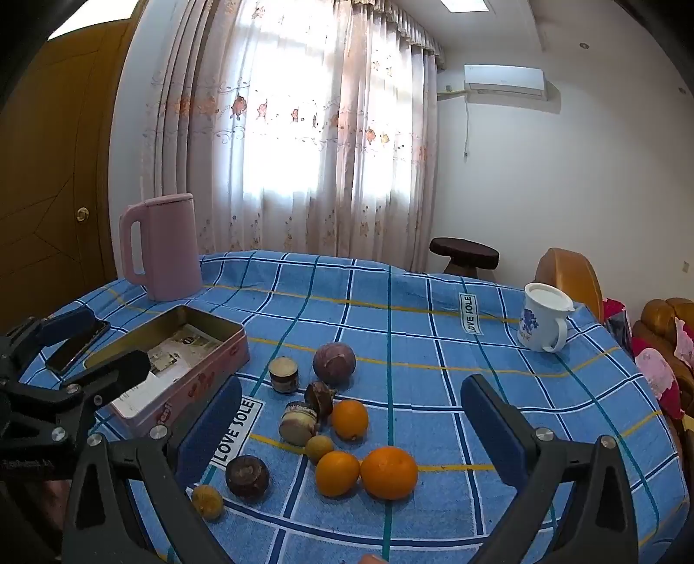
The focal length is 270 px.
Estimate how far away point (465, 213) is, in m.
2.33
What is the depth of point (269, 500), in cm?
16.3
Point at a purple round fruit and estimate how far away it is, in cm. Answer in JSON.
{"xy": [333, 361], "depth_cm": 28.7}
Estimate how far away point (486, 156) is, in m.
2.02
